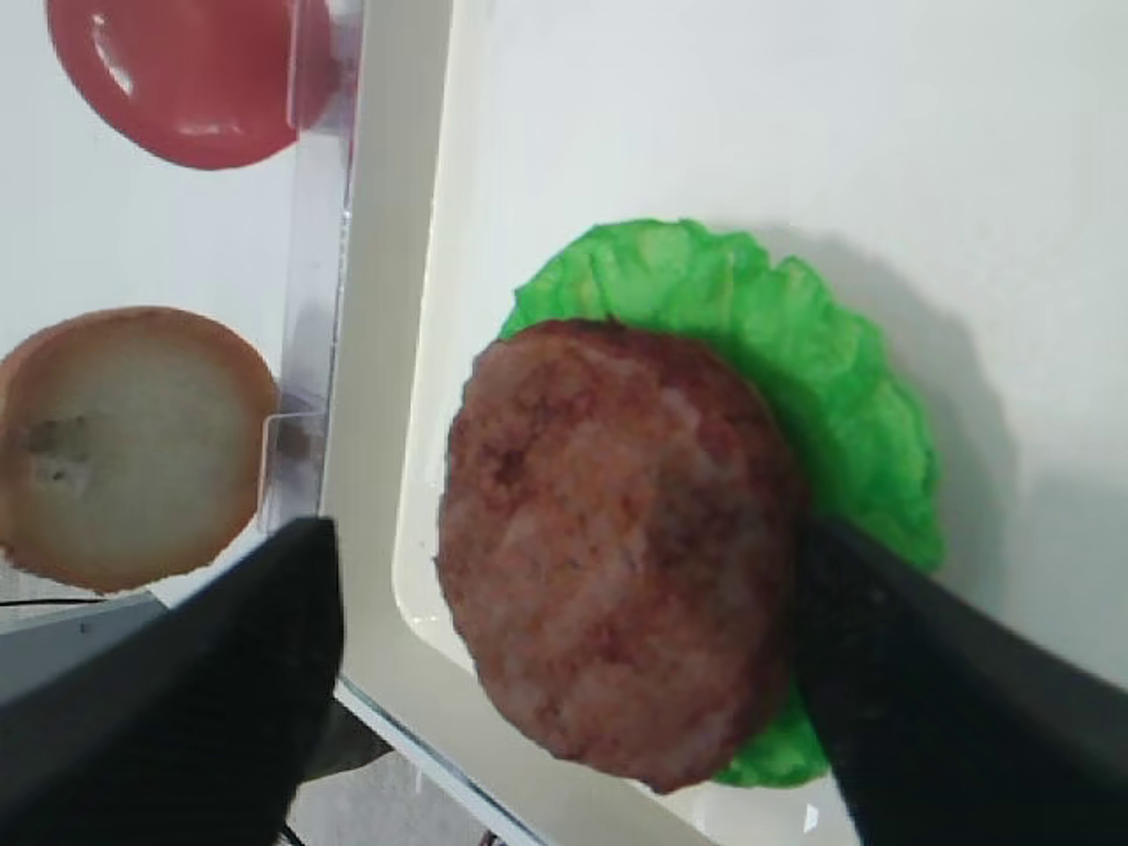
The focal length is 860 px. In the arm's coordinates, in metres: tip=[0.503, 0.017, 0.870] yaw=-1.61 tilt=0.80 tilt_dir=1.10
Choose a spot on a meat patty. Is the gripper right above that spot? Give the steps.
Meat patty: at (624, 494)
Spot straight below the gripper: (711, 530)
Gap right in the image ≈ -0.019 m
Gap up in the image ≈ 0.004 m
Image right, in the arm's axes = (cos(yaw), sin(yaw)) = (cos(-1.61), sin(-1.61)) = (-0.039, -0.999)
Image up, in the arm's axes = (-sin(yaw), cos(yaw)) = (0.999, -0.039)
Move = gap right * image right + gap up * image up = -0.019 * (-0.039, -0.999) + 0.004 * (0.999, -0.039) = (0.005, 0.019) m
Target = tip + move = (0.503, 0.017) + (0.005, 0.019) = (0.508, 0.036) m
Length of the move = sqrt(0.005^2 + 0.019^2) = 0.01965 m
Lined up (within 0.02 m)? 0.01965 < 0.02, so yes
